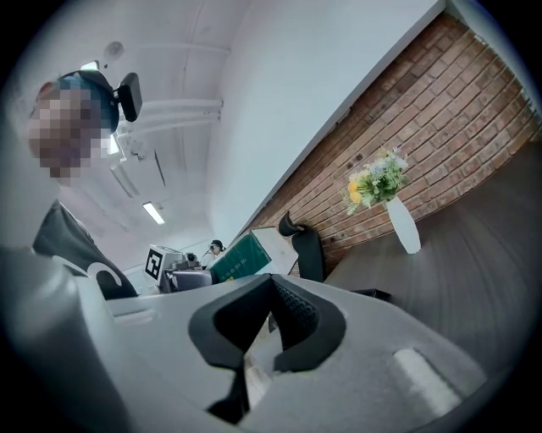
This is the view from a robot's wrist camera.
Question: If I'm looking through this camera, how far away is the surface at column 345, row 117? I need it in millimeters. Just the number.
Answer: 555

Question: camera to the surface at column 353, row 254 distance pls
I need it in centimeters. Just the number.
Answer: 64.8

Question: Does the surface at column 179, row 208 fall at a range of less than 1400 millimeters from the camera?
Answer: Nope.

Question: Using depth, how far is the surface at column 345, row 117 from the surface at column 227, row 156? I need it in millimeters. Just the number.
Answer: 1420

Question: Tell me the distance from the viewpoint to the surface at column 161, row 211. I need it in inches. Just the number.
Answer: 113.5

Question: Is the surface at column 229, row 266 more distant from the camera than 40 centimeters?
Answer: Nope.

